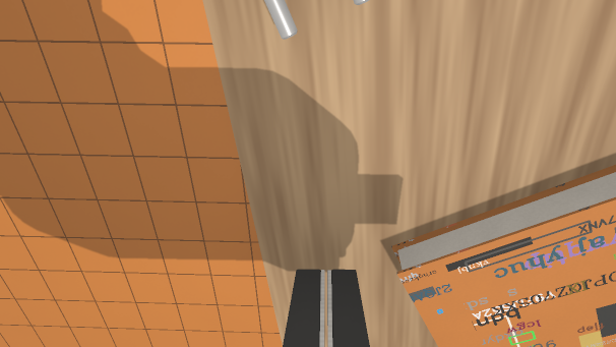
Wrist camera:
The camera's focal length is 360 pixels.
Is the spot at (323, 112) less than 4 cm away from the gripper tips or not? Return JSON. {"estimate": false}
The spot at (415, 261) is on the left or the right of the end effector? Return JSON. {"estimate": "right"}
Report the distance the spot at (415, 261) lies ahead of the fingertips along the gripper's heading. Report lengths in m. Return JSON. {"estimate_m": 0.006}
